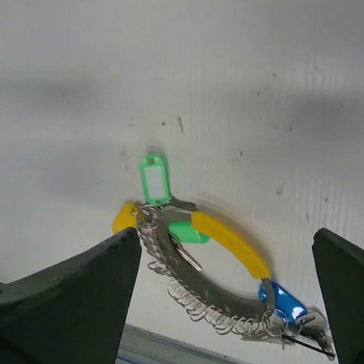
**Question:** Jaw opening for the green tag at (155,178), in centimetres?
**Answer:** 2.3 cm

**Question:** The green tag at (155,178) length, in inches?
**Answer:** 1.8 in

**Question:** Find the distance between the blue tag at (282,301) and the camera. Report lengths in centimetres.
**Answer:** 28.1 cm

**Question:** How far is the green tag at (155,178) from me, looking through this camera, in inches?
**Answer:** 11.2 in

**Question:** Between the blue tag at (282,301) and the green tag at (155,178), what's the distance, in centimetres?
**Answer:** 15.5 cm

